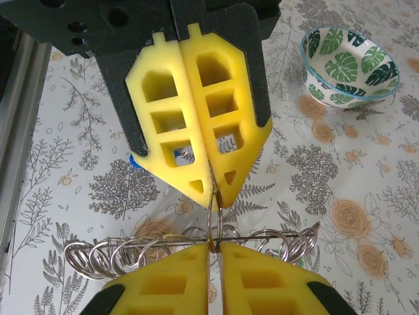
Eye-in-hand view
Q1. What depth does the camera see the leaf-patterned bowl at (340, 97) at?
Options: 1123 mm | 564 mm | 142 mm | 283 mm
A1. 283 mm

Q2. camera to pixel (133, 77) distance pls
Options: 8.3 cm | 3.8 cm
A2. 8.3 cm

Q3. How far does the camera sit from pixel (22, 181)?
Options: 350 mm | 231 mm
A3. 231 mm

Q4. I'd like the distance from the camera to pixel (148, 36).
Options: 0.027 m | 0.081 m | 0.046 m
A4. 0.081 m

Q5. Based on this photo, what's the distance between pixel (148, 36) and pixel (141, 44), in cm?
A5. 0.3 cm

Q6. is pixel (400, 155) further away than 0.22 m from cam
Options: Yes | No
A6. Yes

